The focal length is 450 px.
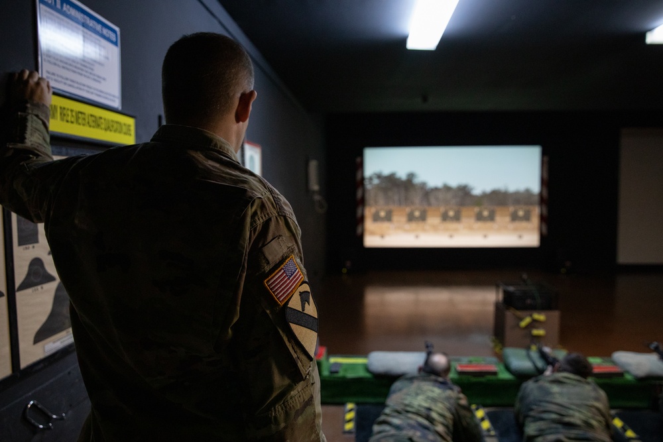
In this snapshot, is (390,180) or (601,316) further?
(390,180)

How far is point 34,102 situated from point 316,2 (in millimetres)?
1641

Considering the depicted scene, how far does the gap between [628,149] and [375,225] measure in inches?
157

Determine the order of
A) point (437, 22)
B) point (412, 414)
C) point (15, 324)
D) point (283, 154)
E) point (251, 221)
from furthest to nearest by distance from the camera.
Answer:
point (283, 154)
point (437, 22)
point (412, 414)
point (15, 324)
point (251, 221)

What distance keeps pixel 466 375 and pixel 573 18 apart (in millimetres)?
2152

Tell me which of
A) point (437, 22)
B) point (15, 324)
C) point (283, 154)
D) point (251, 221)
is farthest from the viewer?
point (283, 154)

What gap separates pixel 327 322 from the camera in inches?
166

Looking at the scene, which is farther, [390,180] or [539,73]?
[390,180]

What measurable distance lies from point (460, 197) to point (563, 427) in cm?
561

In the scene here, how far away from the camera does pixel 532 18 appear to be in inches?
99.8

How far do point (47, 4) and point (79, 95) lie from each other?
0.74 ft

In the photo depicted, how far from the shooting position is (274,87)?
360 cm

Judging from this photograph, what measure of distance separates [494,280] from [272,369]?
19.7ft

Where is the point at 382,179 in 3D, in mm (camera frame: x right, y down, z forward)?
(824, -659, 7234)

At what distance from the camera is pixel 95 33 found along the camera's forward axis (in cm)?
127

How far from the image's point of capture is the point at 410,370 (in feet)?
8.99

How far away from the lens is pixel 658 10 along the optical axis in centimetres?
243

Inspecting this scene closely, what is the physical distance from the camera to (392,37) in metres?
2.86

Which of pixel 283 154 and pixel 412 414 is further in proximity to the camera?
pixel 283 154

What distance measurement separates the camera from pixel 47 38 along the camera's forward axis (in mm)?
1088

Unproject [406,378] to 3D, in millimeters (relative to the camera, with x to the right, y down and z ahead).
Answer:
(393, 824, 2357)

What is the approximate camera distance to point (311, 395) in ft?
2.49

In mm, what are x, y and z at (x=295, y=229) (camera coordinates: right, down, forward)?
(-59, 14, 743)
